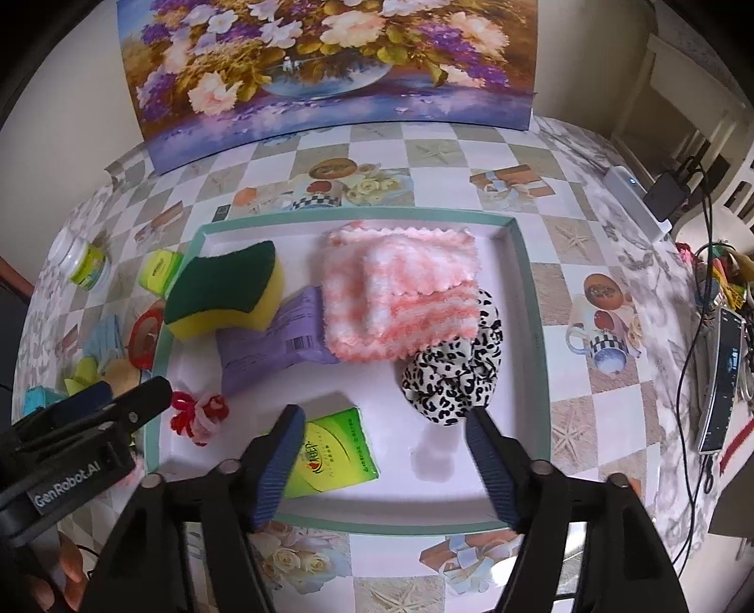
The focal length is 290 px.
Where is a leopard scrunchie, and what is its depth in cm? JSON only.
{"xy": [453, 373], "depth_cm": 17.0}
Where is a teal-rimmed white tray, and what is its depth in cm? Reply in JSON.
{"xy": [530, 302], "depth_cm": 19.4}
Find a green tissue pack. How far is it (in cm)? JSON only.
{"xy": [335, 453], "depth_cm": 16.2}
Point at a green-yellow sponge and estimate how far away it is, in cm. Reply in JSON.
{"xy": [226, 293], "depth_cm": 18.6}
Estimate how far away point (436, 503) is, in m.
0.17
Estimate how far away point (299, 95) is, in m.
0.27
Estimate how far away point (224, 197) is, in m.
0.28
